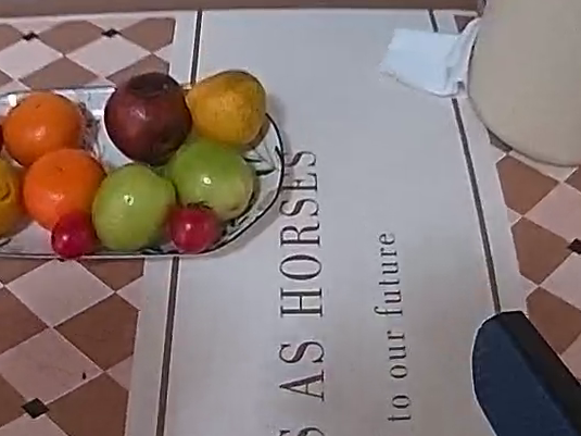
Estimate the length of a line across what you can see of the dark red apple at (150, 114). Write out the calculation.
Actual size ≈ 6.6 cm
Opposite edges: (116, 149), (180, 85)
Size in the image = √((180 - 116)² + (149 - 85)²) = 91 px
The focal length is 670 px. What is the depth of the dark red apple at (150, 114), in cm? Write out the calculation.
Depth = focal length · actual size / size in the image = 670 · 6.6 / 91 = 48.6 cm
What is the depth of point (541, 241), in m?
0.45
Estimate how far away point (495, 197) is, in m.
0.48
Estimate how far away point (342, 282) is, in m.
0.45
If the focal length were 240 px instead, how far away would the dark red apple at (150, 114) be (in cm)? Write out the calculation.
Depth = focal length · actual size / size in the image = 240 · 6.6 / 91 = 17.4 cm
